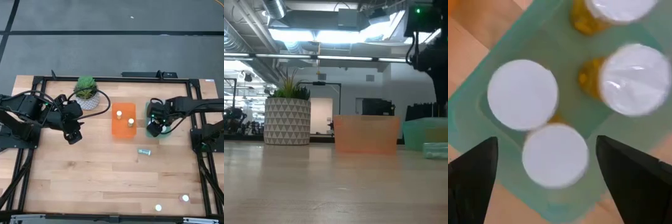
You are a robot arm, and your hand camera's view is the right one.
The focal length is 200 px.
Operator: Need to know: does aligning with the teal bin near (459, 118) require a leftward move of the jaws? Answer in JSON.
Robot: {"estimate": true}
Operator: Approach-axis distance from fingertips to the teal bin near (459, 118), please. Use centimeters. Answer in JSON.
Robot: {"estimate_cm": 9.1}
